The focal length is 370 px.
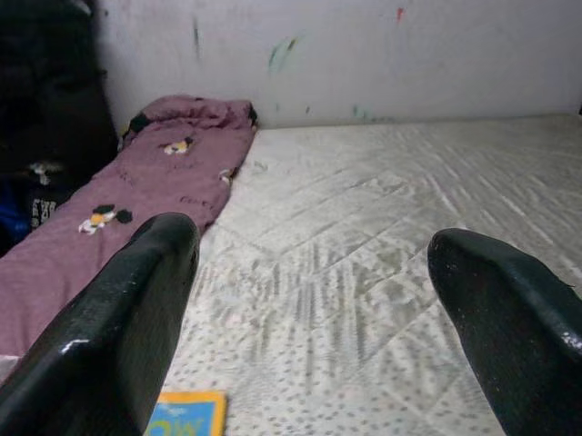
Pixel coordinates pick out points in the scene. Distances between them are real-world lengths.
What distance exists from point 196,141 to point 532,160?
3.547 ft

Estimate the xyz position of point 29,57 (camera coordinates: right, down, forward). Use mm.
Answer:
(-734, -451, 1034)

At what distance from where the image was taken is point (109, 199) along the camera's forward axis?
3.238 feet

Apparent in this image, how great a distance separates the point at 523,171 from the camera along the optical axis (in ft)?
3.423

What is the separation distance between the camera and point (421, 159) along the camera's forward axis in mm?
1151

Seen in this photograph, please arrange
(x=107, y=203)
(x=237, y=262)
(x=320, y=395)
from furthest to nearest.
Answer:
(x=107, y=203) > (x=237, y=262) > (x=320, y=395)

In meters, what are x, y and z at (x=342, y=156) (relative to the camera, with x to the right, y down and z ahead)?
(0.162, -0.201, 1.202)

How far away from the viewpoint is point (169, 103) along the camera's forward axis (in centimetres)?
141.9

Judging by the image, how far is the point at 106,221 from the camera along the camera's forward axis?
0.890 m

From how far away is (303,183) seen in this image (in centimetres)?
105.1

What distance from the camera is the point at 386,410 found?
18.49 inches

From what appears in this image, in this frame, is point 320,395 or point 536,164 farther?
point 536,164

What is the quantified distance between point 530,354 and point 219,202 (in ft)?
3.034

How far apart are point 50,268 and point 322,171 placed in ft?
2.379

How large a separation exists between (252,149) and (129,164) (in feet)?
1.329

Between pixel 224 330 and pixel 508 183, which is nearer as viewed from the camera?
pixel 224 330

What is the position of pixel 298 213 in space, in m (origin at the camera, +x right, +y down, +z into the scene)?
(0.015, -0.014, 0.911)

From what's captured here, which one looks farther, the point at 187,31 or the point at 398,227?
the point at 187,31

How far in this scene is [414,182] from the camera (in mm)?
1014

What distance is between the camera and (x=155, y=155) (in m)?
1.221

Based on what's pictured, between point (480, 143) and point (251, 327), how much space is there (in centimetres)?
104.0

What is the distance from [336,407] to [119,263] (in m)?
0.479

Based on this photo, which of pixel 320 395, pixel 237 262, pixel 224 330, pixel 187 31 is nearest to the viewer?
pixel 320 395
